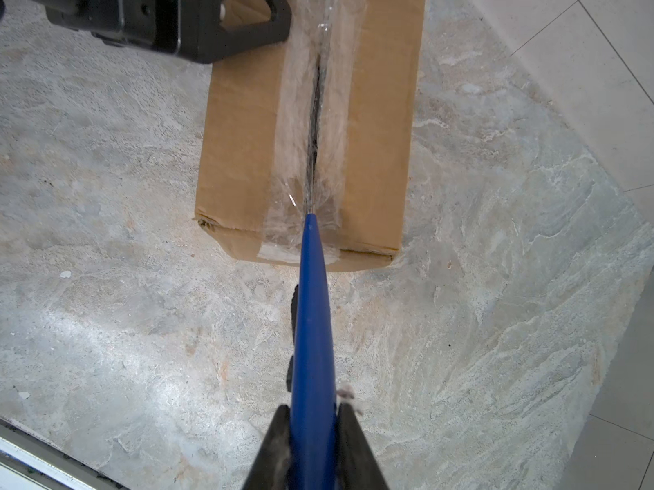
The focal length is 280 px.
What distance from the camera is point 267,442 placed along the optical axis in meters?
0.065

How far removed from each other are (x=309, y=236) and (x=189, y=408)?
10.52 inches

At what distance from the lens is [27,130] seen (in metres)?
0.254

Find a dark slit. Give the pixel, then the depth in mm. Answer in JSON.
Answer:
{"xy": [314, 105], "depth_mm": 174}

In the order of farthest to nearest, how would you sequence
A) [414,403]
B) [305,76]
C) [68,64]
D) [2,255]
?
[414,403] > [68,64] > [2,255] > [305,76]

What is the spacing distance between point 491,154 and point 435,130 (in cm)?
9.7

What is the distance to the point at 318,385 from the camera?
0.078 metres

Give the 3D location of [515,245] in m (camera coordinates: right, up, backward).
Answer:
(0.277, -0.003, -0.428)

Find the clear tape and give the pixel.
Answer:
(290,126)

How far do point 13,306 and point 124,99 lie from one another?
0.713ft

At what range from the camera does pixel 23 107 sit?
0.835 ft

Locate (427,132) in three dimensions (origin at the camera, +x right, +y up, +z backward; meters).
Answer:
(0.135, 0.142, -0.396)

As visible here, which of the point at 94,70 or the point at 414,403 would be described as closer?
the point at 94,70

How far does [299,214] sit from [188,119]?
0.725ft

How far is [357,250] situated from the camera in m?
0.177

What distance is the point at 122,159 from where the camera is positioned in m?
0.277

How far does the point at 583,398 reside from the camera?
44.9cm

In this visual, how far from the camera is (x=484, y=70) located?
1.430 ft

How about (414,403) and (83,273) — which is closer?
(83,273)
